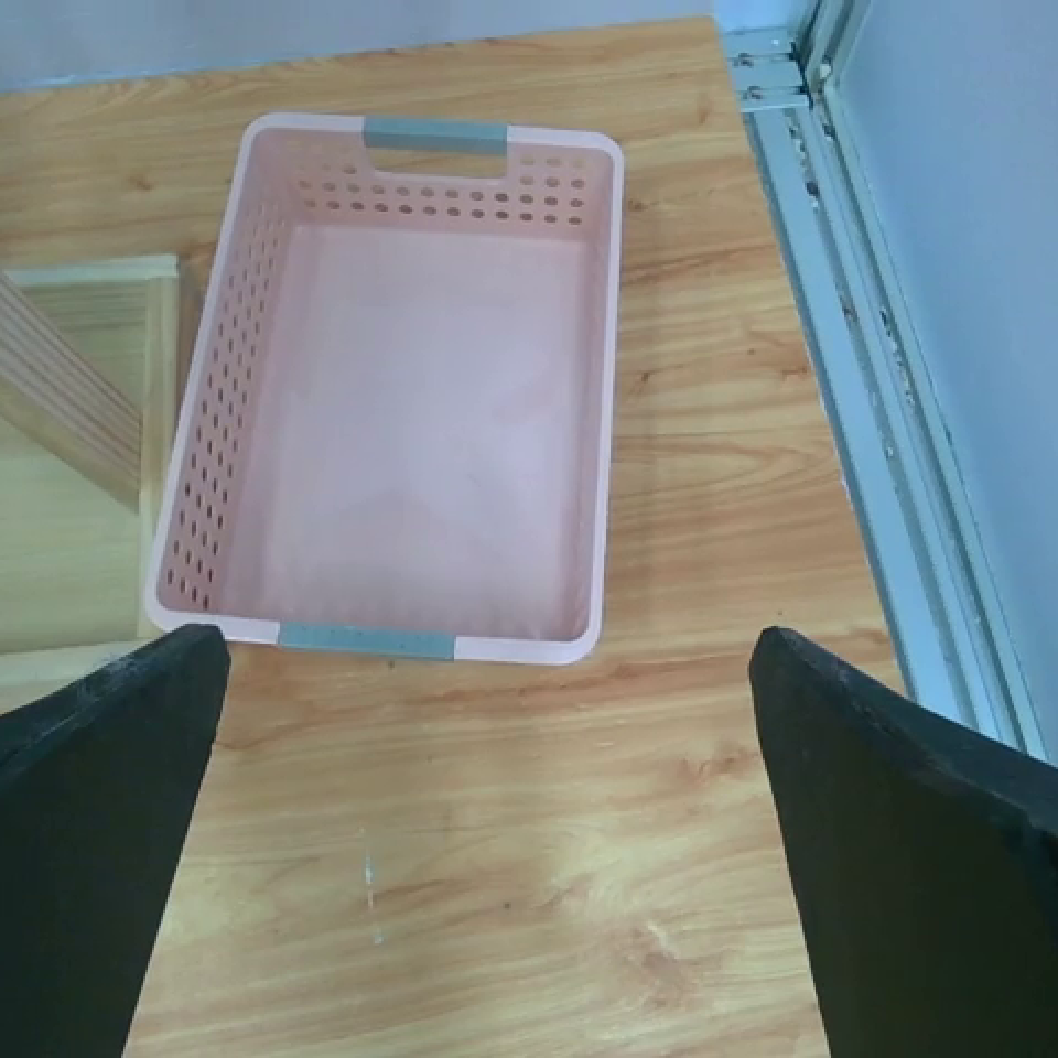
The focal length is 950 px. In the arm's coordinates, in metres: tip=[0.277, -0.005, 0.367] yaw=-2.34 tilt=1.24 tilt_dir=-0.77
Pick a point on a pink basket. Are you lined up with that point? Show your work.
Pink basket: at (380, 527)
Where the gripper would land if it went straight down: (514, 817)
Error right in the picture: about -0.075 m
Error up in the picture: about 0.154 m
Picture right, in the arm's axes = (cos(yaw), sin(yaw)) = (cos(-2.34), sin(-2.34)) = (-0.696, -0.718)
Picture up, in the arm's axes = (-sin(yaw), cos(yaw)) = (0.718, -0.696)
Move = error right * picture right + error up * picture up = -0.075 * (-0.696, -0.718) + 0.154 * (0.718, -0.696) = (0.163, -0.053) m
New position = tip + move = (0.277, -0.005) + (0.163, -0.053) = (0.440, -0.058) m
Length of the move = sqrt(0.163^2 + (-0.053)^2) = 0.171 m
Lined up (within 0.02 m)? 0.171 >= 0.02, so no
